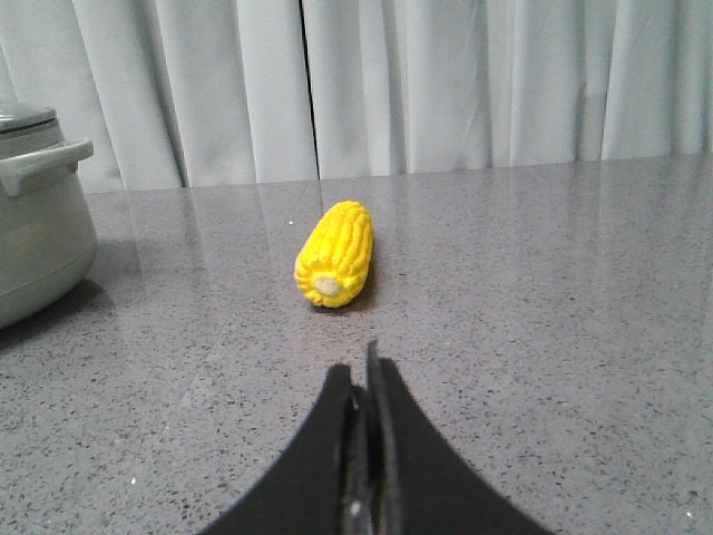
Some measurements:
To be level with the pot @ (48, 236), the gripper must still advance 10.7 inches.
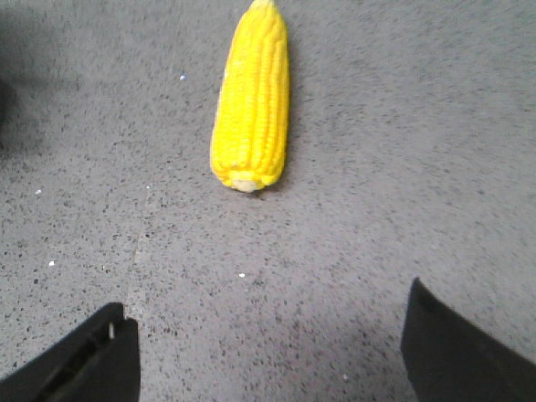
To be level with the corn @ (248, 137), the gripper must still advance 7.7 inches.
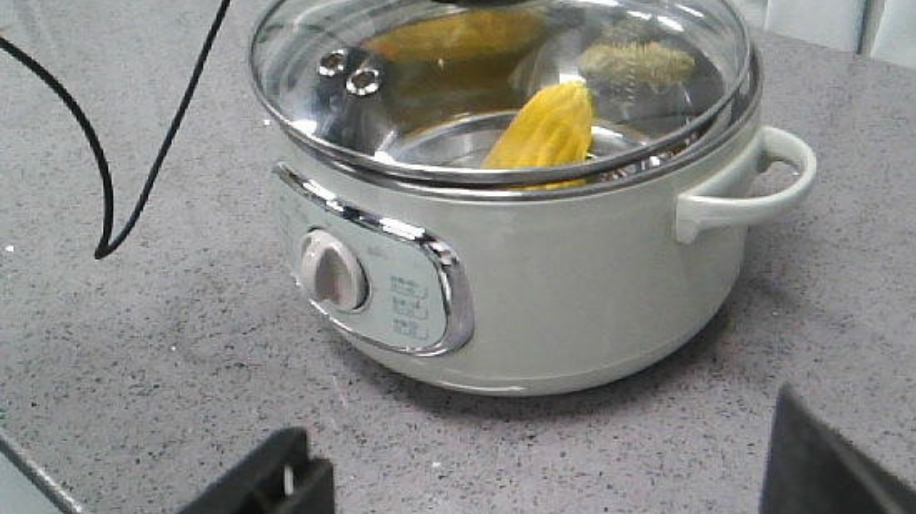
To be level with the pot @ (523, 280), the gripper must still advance 8.5 inches.
